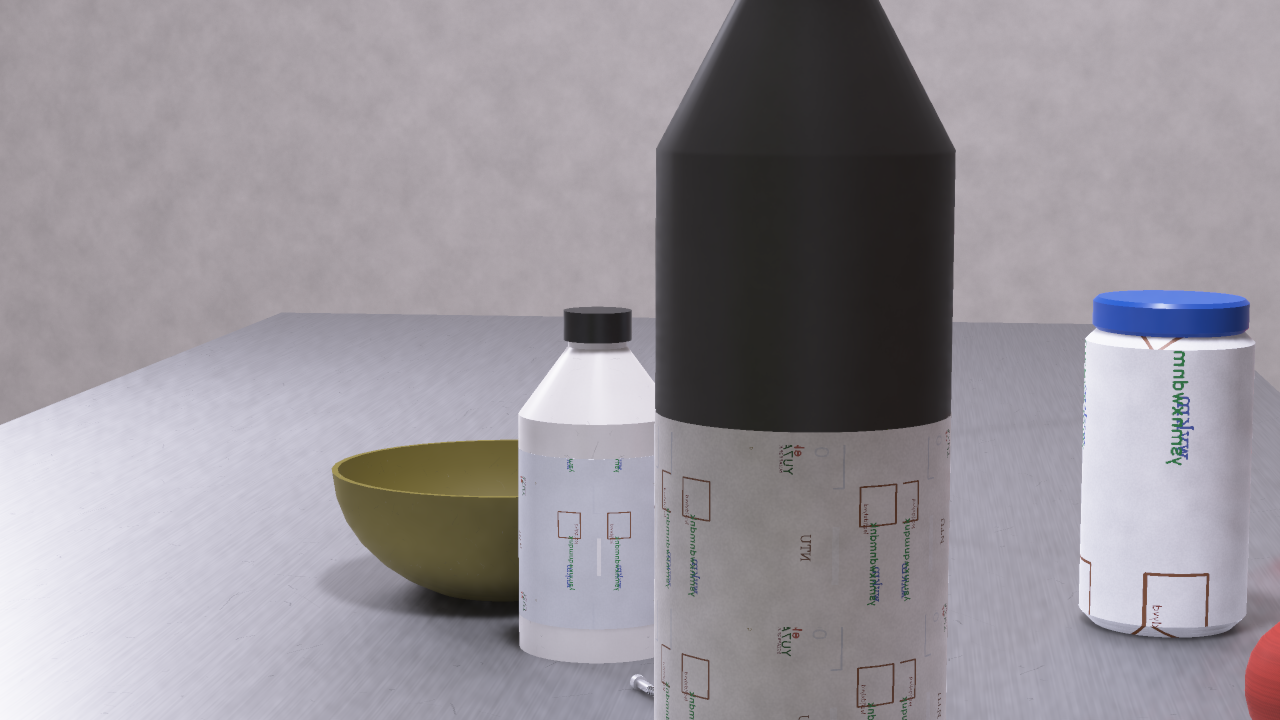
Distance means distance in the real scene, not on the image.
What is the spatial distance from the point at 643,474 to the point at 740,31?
38.1cm

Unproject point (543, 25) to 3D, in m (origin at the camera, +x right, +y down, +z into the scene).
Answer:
(-0.144, -0.497, 3.637)

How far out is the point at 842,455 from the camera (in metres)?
0.687

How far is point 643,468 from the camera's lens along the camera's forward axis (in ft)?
3.447

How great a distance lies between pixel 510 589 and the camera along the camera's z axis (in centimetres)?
115.5

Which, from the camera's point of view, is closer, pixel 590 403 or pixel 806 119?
pixel 806 119

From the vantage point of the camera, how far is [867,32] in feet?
2.280

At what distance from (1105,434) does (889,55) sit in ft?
1.467

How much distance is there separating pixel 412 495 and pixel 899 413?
0.474m

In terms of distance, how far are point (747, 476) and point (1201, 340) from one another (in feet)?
1.489

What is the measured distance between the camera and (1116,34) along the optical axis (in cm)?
334.9

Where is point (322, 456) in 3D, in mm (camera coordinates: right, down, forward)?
(-208, 63, 1600)

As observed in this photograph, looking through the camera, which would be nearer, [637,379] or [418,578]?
[637,379]

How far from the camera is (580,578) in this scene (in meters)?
1.051

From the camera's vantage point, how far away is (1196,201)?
333.8 cm

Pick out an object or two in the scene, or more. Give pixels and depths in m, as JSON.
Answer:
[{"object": "bottle", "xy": [588, 498], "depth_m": 1.046}]

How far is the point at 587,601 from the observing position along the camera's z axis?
1051 millimetres

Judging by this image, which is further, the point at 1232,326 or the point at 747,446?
the point at 1232,326
